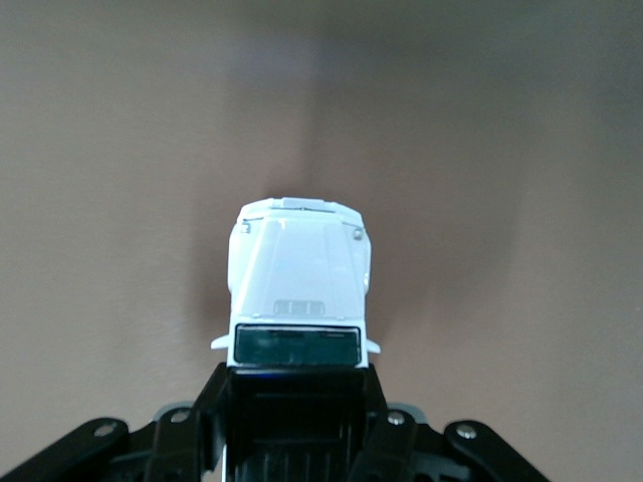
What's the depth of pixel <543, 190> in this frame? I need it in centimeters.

Somewhere near 18.3 cm.

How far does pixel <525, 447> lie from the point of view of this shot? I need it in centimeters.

Depth: 19.4 cm.

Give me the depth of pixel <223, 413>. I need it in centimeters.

13.1 cm or so.

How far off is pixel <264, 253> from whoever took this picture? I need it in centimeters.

It's roughly 13.0 cm from the lens.

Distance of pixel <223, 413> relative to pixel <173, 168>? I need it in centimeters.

approx 10.1 cm

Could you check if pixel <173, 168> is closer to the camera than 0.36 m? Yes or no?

Yes.

